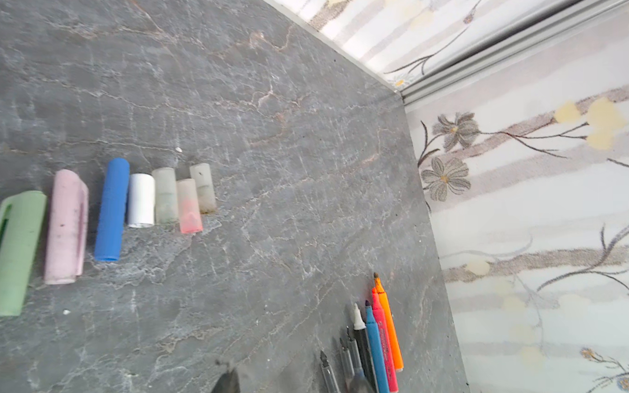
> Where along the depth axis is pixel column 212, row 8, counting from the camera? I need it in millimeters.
306 millimeters
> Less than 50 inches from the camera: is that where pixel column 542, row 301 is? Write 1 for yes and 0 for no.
1
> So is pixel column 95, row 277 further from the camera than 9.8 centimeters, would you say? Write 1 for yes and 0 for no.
1
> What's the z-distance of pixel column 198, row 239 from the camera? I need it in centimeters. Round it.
23 centimeters
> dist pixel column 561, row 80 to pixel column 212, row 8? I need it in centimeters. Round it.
68 centimeters
